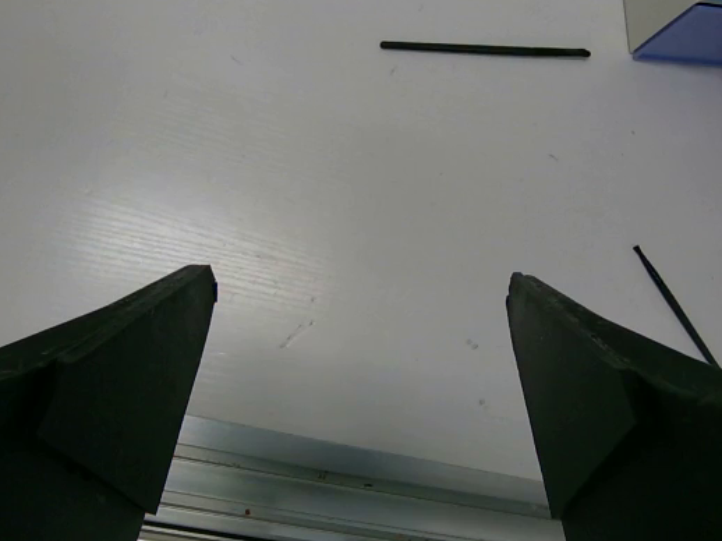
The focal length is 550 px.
| fingers to the blue drawer near (711, 35) forward along the gripper's pointing direction | 0.31 meters. |
| approach-axis distance from the jaw tips to the thin black stick near (647, 264) | 0.17 meters. |
| the thin black stick near (647, 264) left-right relation to gripper | Right. |
| required lateral move for the blue drawer near (711, 35) | Right. |
